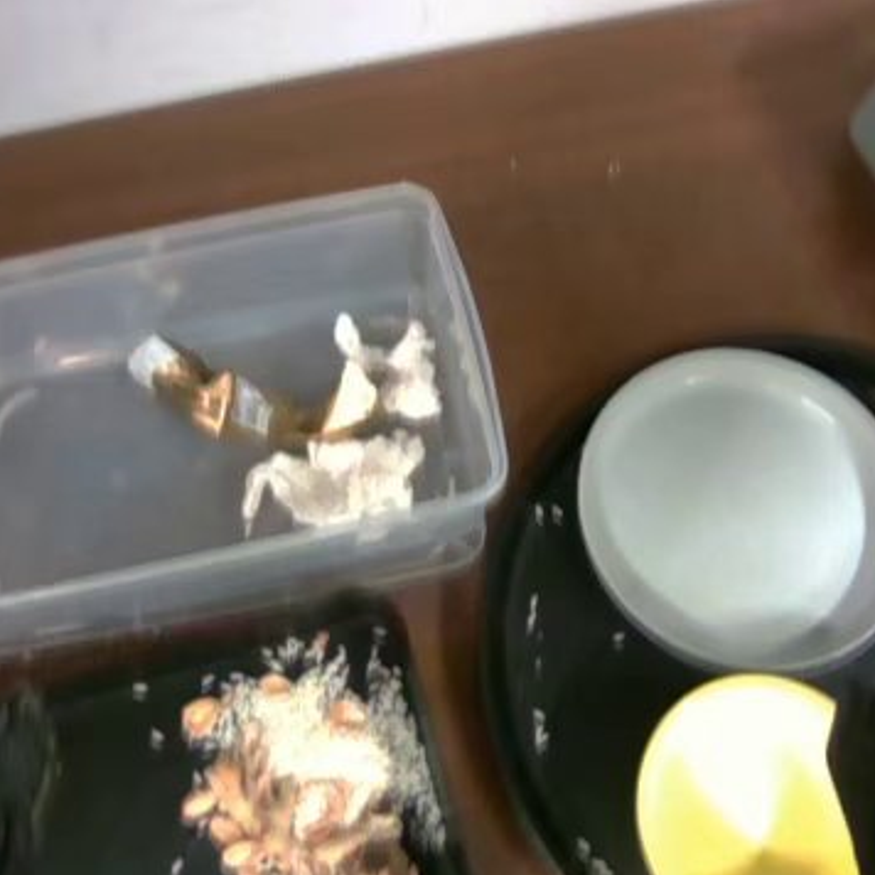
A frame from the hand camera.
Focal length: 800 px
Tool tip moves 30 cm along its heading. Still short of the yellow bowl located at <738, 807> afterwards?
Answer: No.
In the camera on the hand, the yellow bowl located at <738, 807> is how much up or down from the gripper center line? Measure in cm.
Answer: down by 27.2
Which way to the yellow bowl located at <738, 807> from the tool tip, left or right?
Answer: right
